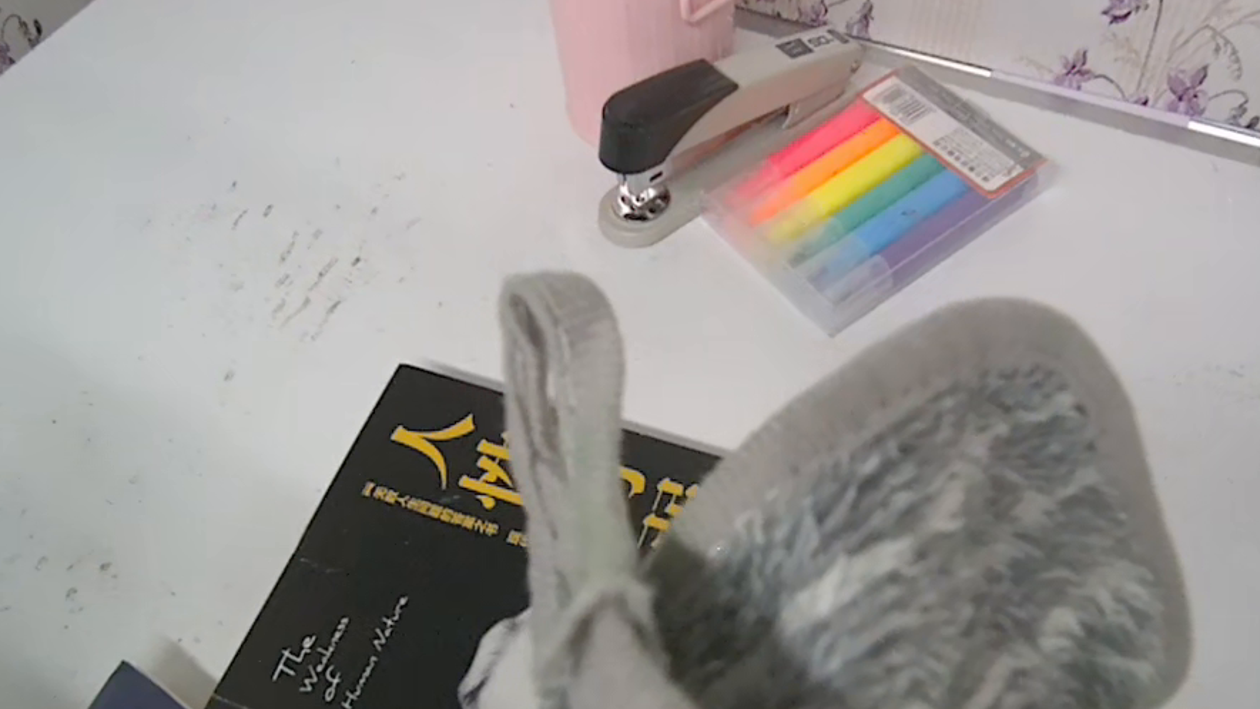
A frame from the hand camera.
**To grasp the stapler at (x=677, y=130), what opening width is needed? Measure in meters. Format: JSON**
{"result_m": 0.059}

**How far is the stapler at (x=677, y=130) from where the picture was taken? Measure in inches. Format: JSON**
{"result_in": 17.2}

